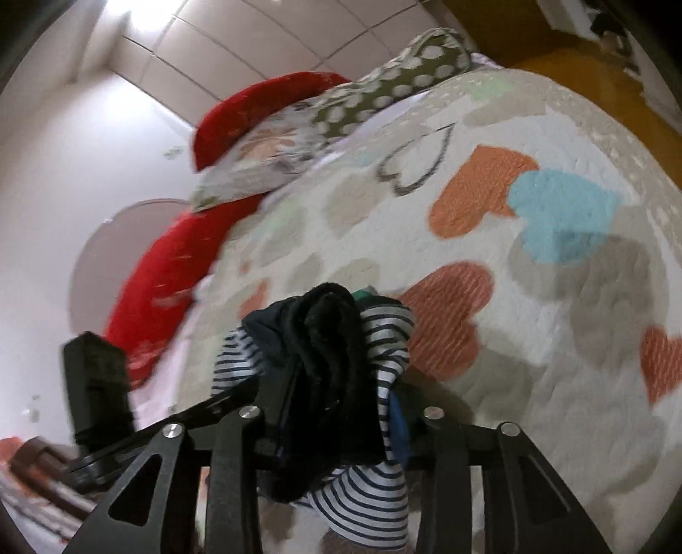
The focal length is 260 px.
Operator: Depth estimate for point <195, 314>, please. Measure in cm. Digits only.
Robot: 71.0
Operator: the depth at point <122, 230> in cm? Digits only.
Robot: 128.1
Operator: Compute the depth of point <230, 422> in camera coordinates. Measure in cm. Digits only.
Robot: 6.7
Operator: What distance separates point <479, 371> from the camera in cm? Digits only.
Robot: 13.4
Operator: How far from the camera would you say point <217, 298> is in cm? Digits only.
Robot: 55.1
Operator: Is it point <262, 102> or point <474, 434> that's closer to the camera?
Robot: point <474, 434>
